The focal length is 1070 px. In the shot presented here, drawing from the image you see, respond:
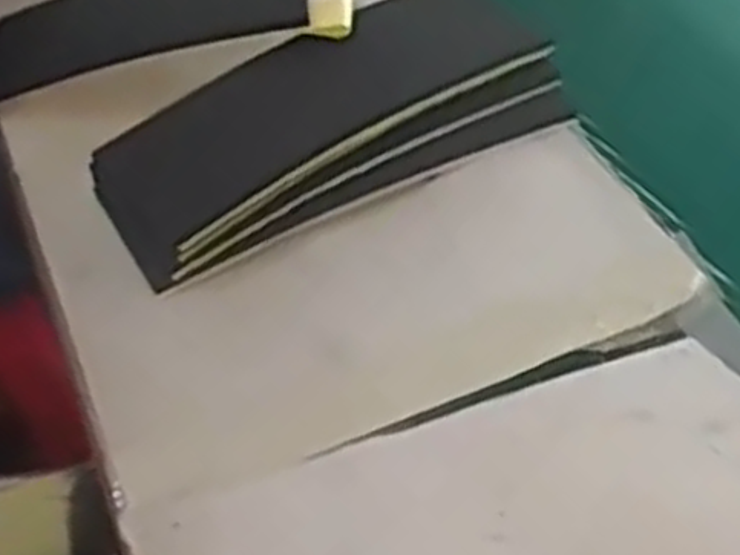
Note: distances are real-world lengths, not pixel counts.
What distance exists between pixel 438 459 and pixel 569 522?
7.0cm

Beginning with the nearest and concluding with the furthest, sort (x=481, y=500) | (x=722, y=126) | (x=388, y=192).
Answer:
(x=481, y=500)
(x=388, y=192)
(x=722, y=126)

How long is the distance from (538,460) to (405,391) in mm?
78

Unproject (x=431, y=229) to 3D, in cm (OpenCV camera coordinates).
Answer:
(3.7, -2.9, 64.4)

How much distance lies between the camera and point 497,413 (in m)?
0.56

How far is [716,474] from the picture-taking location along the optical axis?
1.746ft

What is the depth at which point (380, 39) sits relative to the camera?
708 millimetres

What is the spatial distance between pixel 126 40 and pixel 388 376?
1.247 feet

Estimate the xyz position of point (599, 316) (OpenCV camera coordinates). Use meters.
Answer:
(0.127, 0.022, 0.592)

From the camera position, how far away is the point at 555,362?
1.895 feet

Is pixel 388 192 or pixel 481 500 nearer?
pixel 481 500

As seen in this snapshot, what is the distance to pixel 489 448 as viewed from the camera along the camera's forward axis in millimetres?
542

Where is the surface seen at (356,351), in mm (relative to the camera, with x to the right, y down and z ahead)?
(-7, 41, 589)

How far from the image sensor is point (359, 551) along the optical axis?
0.51 m

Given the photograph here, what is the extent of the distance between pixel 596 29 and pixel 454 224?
1.664ft

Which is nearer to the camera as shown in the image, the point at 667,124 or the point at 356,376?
the point at 356,376

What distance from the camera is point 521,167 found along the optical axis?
653 millimetres

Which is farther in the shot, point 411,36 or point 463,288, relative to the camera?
point 411,36

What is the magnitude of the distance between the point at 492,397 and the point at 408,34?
27.7 cm

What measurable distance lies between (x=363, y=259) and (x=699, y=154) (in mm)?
603

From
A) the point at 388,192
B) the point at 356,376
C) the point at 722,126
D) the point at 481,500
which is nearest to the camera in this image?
the point at 481,500

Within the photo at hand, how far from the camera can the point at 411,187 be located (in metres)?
0.66

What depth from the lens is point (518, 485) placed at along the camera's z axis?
0.53 metres
